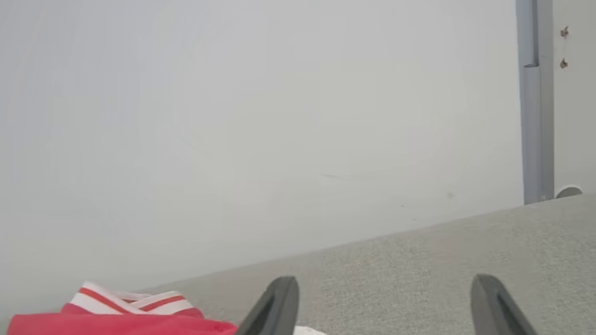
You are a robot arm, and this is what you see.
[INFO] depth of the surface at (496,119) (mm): 508
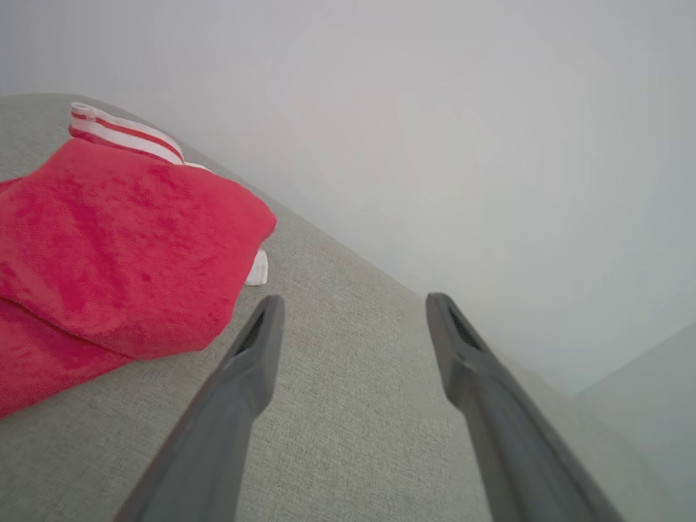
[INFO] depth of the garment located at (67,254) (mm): 172
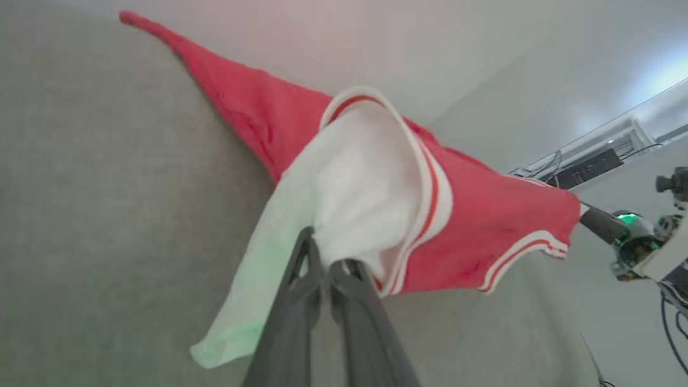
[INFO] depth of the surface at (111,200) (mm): 153
